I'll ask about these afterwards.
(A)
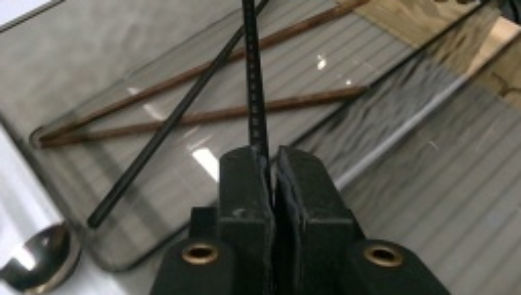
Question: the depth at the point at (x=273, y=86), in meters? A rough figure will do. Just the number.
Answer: 0.29

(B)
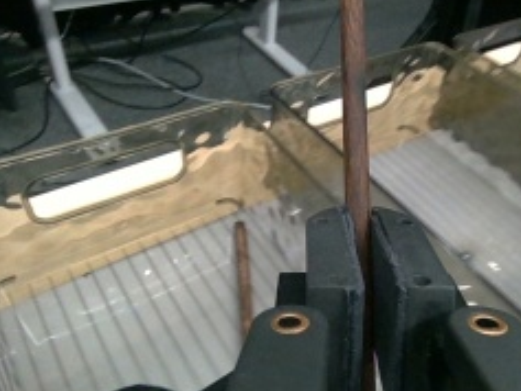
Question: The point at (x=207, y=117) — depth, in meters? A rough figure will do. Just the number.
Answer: 0.27

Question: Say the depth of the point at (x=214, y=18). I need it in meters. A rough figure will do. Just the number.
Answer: 1.98

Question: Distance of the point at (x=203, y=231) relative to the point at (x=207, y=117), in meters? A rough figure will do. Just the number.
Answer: 0.07

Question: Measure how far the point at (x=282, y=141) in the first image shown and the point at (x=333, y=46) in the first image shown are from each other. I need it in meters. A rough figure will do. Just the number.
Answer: 0.09

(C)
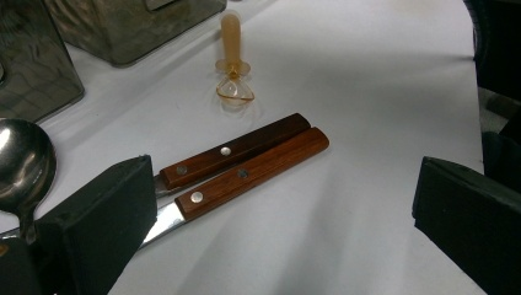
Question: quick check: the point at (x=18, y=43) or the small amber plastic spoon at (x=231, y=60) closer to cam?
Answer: point at (x=18, y=43)

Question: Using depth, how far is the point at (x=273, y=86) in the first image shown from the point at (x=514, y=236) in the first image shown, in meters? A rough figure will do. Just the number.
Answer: 0.16

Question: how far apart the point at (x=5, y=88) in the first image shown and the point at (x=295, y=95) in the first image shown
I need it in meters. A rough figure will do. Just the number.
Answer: 0.17

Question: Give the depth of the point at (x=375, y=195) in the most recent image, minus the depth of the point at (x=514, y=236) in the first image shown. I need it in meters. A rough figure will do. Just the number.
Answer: -0.08

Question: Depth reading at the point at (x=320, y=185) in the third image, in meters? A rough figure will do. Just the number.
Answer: 0.16

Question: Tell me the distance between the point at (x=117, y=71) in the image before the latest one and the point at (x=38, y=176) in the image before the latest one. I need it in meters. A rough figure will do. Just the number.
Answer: 1.51

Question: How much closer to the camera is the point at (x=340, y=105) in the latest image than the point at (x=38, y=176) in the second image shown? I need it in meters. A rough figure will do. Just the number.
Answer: 0.03

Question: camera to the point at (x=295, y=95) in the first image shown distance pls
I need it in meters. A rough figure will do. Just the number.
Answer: 0.29

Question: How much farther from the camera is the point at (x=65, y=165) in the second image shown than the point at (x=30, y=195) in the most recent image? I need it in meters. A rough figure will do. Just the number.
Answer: 0.12

